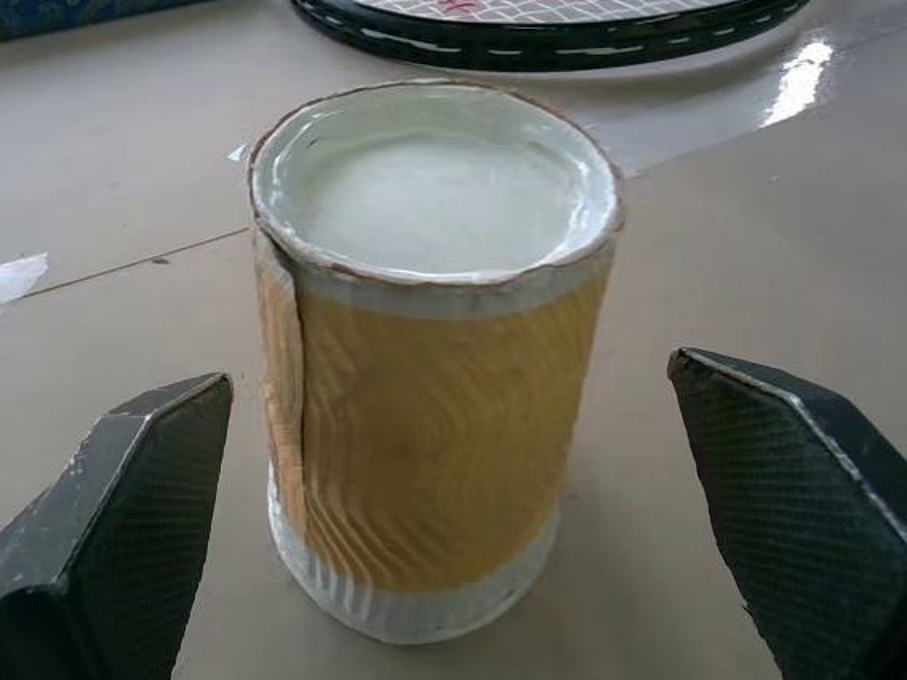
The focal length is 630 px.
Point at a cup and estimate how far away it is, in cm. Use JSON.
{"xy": [427, 400], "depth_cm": 8.3}
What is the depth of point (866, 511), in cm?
6.1
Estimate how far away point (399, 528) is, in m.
0.10
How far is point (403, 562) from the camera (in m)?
0.10
